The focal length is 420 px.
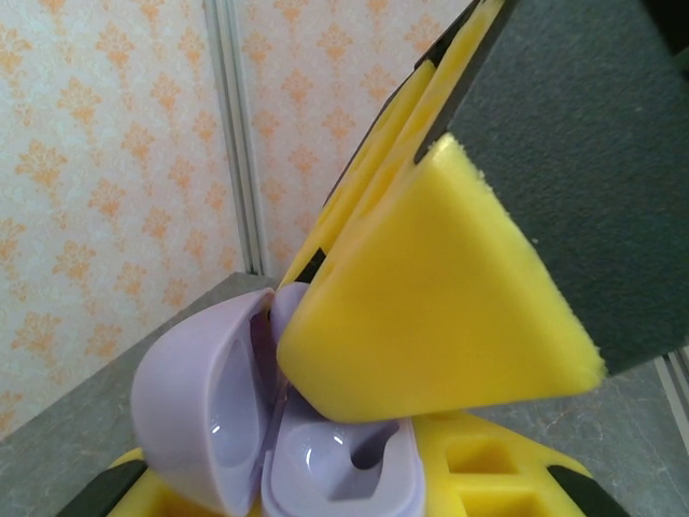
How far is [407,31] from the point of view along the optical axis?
0.609 metres

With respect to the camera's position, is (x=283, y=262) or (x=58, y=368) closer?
(x=58, y=368)

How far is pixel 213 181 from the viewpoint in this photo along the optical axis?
76.4 cm

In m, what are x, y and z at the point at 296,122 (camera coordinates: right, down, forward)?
(-0.074, -0.238, 0.734)

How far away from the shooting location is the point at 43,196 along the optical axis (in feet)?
1.626

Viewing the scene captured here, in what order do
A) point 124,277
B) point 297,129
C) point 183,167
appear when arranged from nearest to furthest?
point 124,277, point 183,167, point 297,129

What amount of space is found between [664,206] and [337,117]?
2.282 feet

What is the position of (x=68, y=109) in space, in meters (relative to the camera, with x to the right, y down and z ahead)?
(-0.328, -0.182, 0.507)

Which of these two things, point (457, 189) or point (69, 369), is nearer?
point (457, 189)

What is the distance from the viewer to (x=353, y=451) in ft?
0.204

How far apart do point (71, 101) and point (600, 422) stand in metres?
0.722

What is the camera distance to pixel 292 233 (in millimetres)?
837

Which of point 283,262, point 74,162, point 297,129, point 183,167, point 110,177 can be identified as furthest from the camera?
point 283,262

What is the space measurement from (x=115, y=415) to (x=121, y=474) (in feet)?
1.756

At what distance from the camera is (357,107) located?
682mm

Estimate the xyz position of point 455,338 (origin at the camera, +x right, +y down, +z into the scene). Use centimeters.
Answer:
(1.4, 0.9, 5.0)

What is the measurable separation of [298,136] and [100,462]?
55.7cm

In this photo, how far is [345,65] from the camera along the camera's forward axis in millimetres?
663

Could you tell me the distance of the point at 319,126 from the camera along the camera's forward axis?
0.722 meters

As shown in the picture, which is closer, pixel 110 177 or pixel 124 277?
pixel 110 177

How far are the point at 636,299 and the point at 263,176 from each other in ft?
2.618

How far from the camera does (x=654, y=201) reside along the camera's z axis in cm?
4.7

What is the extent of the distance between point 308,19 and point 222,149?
0.265 m
